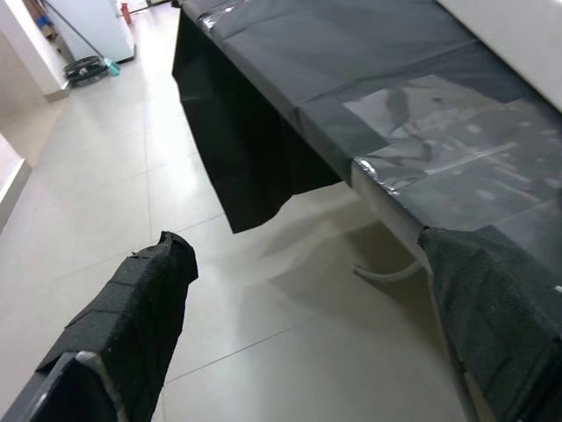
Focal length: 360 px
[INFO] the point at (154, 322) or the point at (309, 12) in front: the point at (154, 322)
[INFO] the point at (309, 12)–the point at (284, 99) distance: 7.0 inches
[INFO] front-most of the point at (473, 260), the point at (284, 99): the point at (473, 260)
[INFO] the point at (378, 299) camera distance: 35.3 inches
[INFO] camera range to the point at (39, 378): 2.2 inches
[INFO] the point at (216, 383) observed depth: 32.2 inches
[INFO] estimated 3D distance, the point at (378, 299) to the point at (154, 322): 34.6 inches
